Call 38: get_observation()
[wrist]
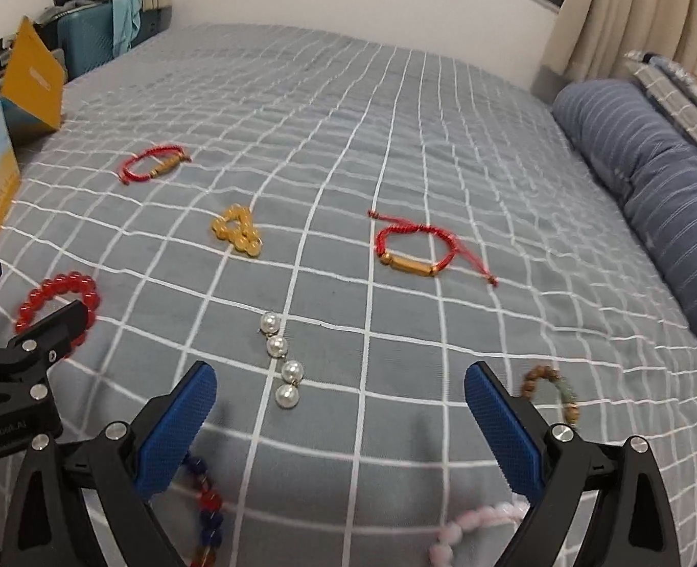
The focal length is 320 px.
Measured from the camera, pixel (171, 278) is 18 centimetres away.
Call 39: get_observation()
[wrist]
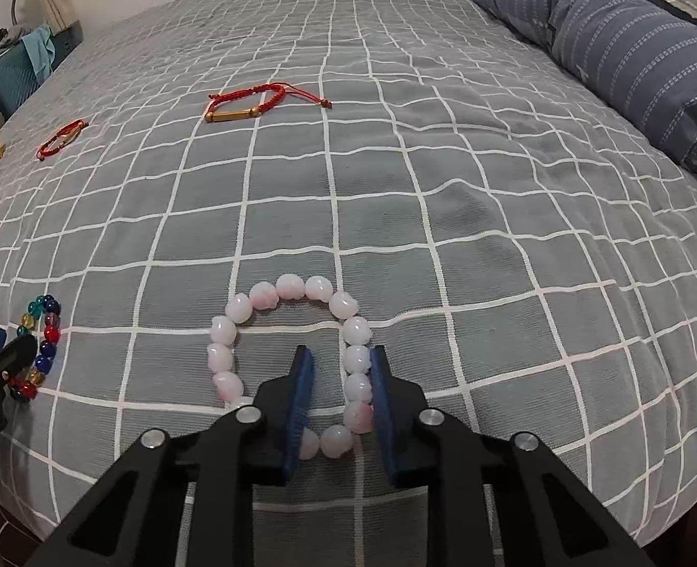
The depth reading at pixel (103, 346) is 11 centimetres.
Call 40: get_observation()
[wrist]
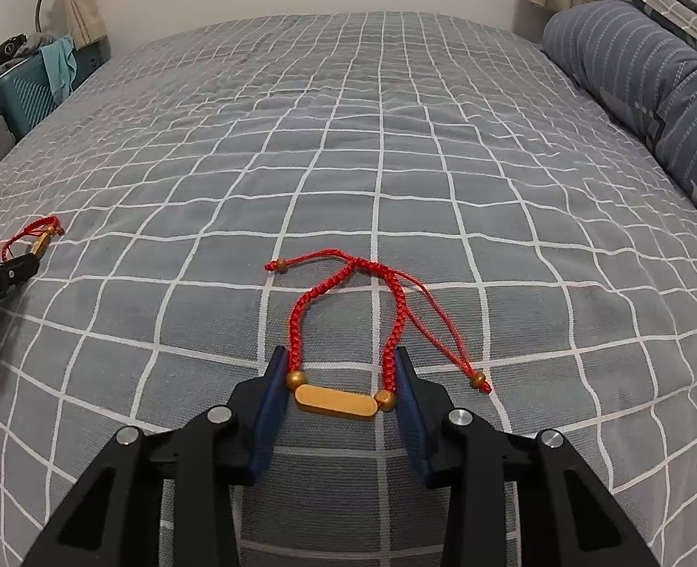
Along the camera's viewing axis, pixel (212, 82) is 42 centimetres out.
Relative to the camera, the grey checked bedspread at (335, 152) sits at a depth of 23 centimetres.
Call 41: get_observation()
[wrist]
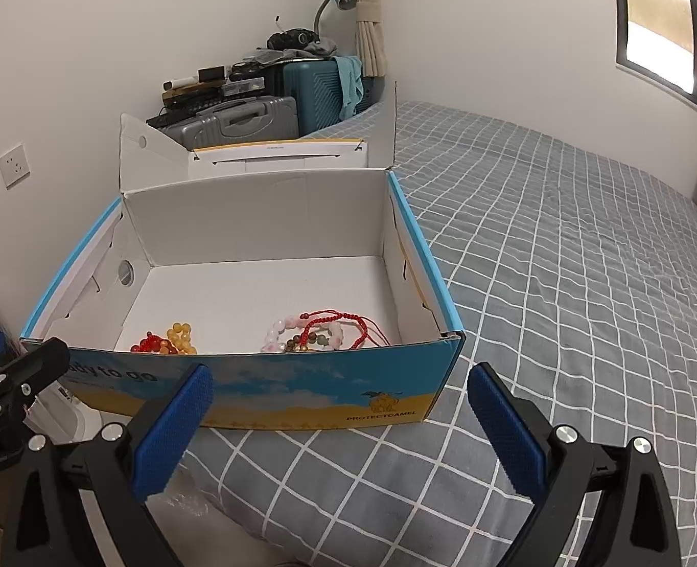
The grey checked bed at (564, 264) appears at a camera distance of 41 centimetres.
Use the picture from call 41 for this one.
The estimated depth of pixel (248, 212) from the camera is 35 centimetres.
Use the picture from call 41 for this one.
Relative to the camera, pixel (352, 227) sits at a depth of 37 centimetres.
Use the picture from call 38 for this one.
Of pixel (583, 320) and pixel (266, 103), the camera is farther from pixel (266, 103).
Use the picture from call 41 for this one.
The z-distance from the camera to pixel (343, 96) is 101 centimetres.
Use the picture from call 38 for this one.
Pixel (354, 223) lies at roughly 25 centimetres from the camera.
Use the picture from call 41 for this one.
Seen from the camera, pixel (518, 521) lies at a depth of 16 centimetres.
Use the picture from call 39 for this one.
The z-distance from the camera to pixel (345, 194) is 17 centimetres.
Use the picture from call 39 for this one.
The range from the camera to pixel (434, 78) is 26 centimetres.
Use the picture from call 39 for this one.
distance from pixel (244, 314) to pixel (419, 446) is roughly 9 centimetres
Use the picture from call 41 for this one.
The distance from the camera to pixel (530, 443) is 6 centimetres.
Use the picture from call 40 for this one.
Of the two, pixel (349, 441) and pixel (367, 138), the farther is pixel (367, 138).
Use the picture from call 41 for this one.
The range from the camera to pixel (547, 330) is 31 centimetres.
